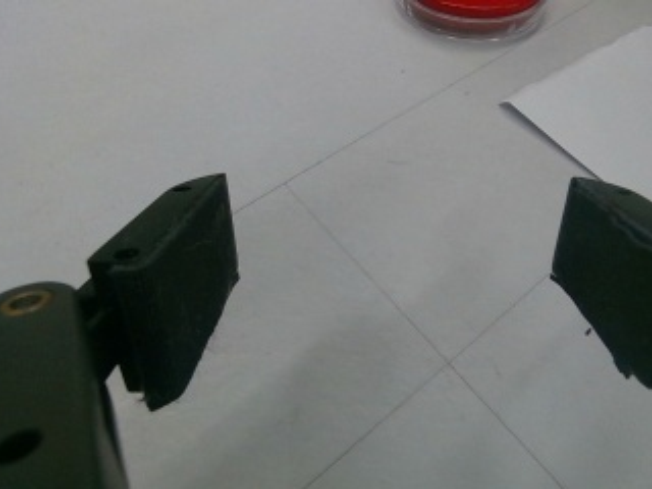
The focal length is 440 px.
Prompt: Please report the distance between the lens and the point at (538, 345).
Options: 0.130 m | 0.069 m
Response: 0.130 m

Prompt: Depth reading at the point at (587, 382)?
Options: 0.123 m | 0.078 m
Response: 0.123 m

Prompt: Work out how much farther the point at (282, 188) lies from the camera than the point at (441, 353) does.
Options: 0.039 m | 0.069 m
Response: 0.039 m

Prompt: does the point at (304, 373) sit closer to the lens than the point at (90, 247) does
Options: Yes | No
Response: Yes

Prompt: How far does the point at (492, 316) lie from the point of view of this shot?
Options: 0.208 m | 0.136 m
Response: 0.136 m

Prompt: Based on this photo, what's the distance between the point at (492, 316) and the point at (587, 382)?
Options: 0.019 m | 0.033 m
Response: 0.033 m

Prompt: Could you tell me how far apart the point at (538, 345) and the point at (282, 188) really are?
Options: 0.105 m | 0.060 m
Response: 0.105 m

